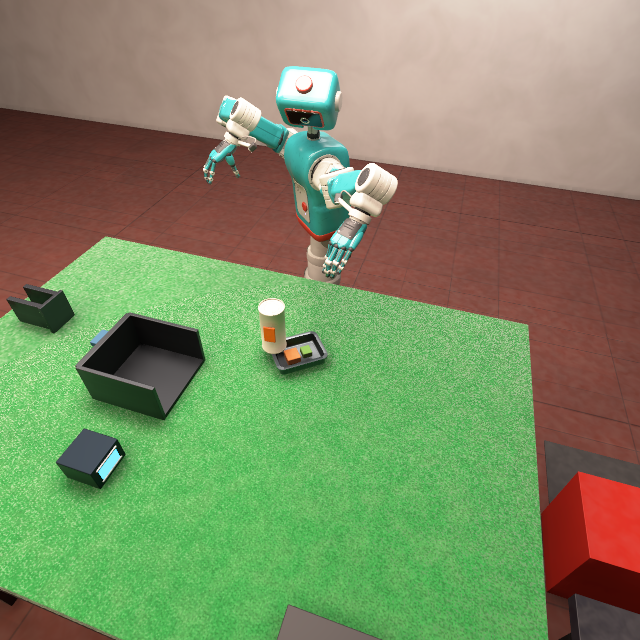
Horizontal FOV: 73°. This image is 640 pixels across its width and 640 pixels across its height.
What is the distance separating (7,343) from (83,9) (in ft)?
13.525

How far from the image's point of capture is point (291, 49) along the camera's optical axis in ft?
11.538

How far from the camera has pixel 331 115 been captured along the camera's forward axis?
109.6 cm

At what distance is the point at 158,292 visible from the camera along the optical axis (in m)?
1.276

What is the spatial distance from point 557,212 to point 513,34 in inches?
51.28

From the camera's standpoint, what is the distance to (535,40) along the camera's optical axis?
9.868 ft

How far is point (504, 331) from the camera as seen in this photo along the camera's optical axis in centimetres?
118.2

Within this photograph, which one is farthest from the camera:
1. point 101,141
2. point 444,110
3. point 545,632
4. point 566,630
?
point 101,141

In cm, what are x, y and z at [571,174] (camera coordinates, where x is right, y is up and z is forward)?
(205.1, 118.7, 349.2)

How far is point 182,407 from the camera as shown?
97.8 centimetres

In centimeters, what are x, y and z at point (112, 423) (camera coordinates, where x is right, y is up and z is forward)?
(-45.7, -22.8, 94.3)

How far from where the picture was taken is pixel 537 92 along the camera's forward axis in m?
3.201

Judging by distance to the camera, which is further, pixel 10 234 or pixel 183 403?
pixel 10 234

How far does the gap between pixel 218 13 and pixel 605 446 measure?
4.038 metres

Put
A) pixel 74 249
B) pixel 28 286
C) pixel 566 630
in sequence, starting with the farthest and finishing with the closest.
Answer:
pixel 74 249, pixel 566 630, pixel 28 286

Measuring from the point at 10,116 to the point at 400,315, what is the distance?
5368 mm

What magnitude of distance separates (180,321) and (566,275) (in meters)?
2.471

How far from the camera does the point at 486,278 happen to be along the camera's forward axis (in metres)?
2.654

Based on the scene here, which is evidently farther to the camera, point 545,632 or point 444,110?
point 444,110

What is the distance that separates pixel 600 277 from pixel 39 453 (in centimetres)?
300.1

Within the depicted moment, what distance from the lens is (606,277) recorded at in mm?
2687

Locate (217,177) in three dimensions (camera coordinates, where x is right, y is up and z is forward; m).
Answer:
(-0.866, 1.204, 3.617)

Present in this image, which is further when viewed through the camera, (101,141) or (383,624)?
(101,141)
